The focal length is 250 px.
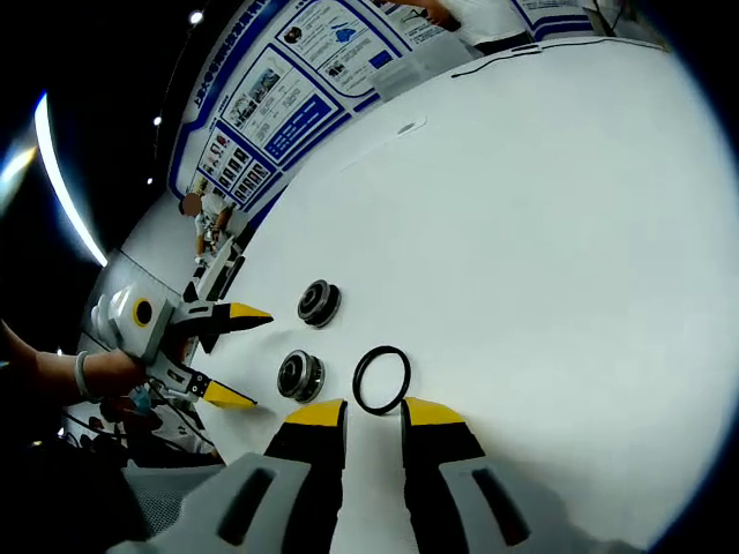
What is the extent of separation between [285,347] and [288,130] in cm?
268.0

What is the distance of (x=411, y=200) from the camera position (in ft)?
0.79

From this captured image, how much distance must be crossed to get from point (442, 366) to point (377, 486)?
80 mm

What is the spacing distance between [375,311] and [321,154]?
0.96 meters

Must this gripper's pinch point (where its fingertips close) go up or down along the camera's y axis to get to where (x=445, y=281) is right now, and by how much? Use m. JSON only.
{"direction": "up", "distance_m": 0.065}

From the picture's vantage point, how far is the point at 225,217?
1.97m

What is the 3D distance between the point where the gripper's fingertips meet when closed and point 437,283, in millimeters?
82

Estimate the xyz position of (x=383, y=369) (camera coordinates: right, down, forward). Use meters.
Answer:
(0.006, 0.054, 0.149)

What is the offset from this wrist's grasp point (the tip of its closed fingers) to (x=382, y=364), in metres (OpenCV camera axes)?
(0.002, -0.011, 0.027)

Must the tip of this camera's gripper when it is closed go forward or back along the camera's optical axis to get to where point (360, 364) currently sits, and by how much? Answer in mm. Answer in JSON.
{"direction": "forward", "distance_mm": 34}

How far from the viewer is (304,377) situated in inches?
6.55

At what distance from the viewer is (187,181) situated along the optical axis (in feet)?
9.71

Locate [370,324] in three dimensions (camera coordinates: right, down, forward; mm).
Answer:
(-3, 29, 180)

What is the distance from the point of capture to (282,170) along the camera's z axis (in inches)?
103.35

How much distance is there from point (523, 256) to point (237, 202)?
4.06 m

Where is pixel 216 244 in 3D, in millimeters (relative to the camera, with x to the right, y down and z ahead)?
(-1557, -408, 2036)

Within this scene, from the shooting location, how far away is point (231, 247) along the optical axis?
6.724 ft

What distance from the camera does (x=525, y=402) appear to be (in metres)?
0.09

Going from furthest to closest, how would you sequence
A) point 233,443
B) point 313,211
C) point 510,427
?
point 313,211, point 233,443, point 510,427

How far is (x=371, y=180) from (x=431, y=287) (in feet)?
0.81

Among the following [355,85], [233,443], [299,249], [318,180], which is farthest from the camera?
[355,85]

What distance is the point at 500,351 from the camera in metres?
0.11

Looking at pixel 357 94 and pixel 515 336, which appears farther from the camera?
pixel 357 94

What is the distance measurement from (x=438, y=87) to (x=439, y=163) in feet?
1.70

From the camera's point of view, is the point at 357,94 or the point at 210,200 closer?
the point at 357,94

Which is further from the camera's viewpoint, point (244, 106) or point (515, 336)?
point (244, 106)

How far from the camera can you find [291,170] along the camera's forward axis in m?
2.60
